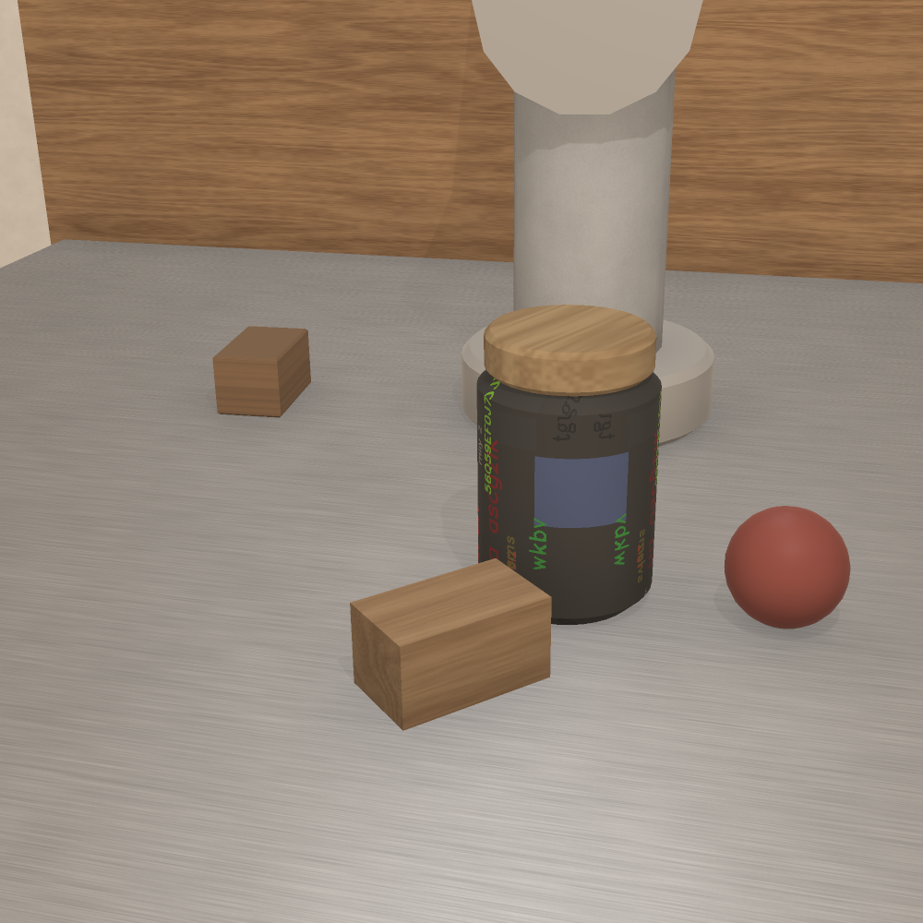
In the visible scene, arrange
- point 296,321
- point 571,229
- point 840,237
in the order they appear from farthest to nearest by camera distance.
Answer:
point 840,237 → point 296,321 → point 571,229

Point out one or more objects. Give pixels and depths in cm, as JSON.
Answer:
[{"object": "block", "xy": [450, 641], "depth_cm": 40.6}]

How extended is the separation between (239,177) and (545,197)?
1.409ft

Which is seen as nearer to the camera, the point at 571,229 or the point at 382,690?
the point at 382,690

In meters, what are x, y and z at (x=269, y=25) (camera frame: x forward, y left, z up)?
(0.913, 0.133, 0.304)

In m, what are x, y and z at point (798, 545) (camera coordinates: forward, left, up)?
(0.439, -0.113, -0.028)

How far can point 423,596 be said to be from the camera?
424 millimetres

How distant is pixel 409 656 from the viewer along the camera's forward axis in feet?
1.309

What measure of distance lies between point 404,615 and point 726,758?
0.107 metres

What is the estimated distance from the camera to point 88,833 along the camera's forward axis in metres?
0.365

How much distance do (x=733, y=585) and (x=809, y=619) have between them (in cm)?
2.8

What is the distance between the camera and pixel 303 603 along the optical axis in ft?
1.585

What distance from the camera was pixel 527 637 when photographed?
1.388 feet

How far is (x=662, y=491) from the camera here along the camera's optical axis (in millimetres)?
570

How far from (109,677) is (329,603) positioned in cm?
8.4

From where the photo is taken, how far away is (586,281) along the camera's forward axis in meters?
0.600

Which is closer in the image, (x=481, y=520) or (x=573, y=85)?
(x=481, y=520)

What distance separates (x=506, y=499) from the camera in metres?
0.450
